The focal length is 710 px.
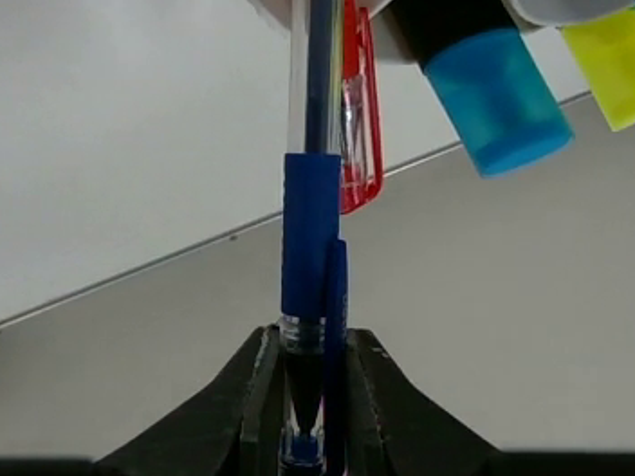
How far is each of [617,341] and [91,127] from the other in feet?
1.534

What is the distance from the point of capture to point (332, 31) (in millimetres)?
125

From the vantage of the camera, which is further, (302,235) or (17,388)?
(17,388)

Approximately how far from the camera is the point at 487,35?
17.5 cm

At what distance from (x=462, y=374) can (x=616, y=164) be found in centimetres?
23.7

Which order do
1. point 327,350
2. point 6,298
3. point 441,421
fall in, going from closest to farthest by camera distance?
point 441,421 < point 327,350 < point 6,298

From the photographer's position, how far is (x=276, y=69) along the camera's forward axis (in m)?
0.347

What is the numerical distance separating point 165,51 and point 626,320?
1.537 feet

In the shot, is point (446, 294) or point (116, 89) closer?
point (116, 89)

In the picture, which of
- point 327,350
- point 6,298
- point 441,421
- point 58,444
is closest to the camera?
point 441,421

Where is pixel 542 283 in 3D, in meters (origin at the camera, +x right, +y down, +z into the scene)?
(0.194, 0.040, 0.615)

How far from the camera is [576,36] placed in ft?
0.608

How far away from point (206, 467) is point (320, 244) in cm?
6.0

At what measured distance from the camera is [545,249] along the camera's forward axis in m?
0.624

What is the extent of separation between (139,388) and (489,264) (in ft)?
1.055

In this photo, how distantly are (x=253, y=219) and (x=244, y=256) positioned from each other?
0.123 m

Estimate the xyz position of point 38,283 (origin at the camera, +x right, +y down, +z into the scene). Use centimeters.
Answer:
(-18.7, 3.1, 47.5)

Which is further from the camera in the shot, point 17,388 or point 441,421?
point 17,388

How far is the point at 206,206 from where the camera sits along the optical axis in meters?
0.467

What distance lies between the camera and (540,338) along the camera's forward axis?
602 millimetres

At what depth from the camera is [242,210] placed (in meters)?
0.497

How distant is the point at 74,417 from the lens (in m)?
0.606

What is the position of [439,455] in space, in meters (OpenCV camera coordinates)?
(0.013, 0.024, 0.077)
